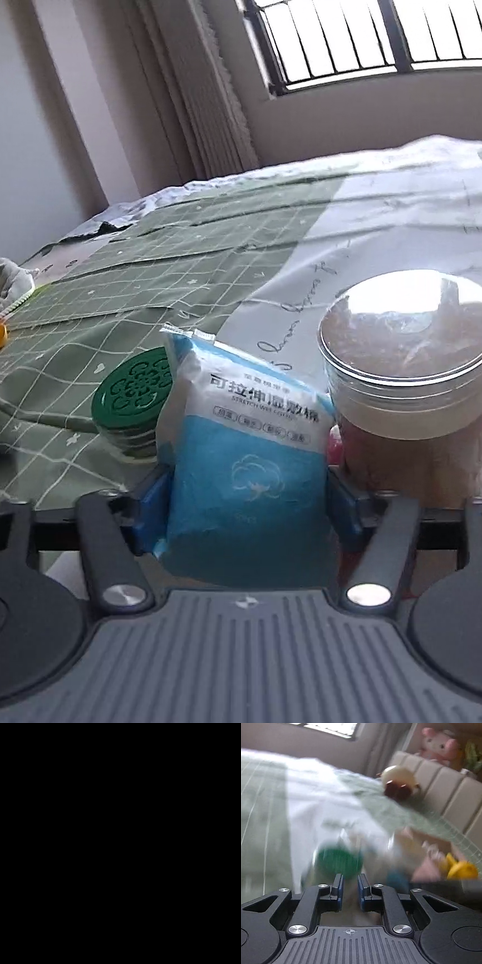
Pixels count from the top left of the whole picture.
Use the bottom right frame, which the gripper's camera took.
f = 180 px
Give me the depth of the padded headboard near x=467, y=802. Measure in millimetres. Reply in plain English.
The estimated depth of the padded headboard near x=467, y=802 from the camera is 782 millimetres.
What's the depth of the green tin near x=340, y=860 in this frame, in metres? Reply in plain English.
Measured from the camera, the green tin near x=340, y=860 is 0.237 metres away.
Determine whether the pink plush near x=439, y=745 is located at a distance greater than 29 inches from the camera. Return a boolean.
true
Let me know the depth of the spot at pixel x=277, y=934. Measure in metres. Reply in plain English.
The range from the camera to the spot at pixel x=277, y=934 is 0.054 metres.
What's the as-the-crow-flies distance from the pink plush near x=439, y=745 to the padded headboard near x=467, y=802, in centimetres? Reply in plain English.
The distance separating the pink plush near x=439, y=745 and the padded headboard near x=467, y=802 is roughly 72.3 centimetres.
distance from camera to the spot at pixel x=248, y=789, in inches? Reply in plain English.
Along the camera's viewing axis, the spot at pixel x=248, y=789 is 17.8 inches out.
